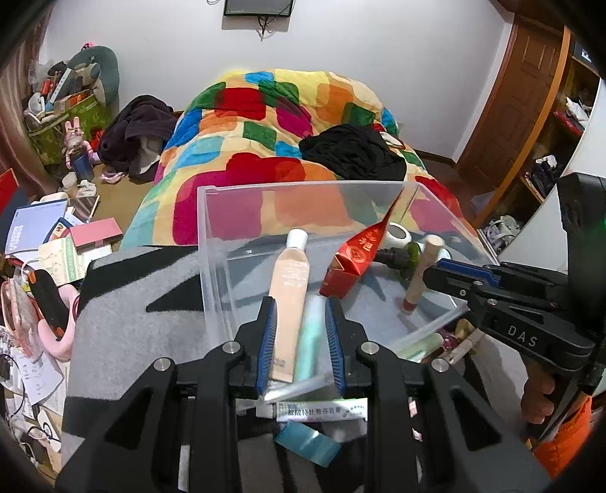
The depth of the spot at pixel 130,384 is 11 centimetres.
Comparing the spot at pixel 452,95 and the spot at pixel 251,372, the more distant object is the spot at pixel 452,95.
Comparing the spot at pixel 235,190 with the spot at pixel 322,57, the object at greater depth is the spot at pixel 322,57.
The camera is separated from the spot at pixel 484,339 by 19 centimetres.
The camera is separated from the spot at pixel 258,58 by 113 centimetres.
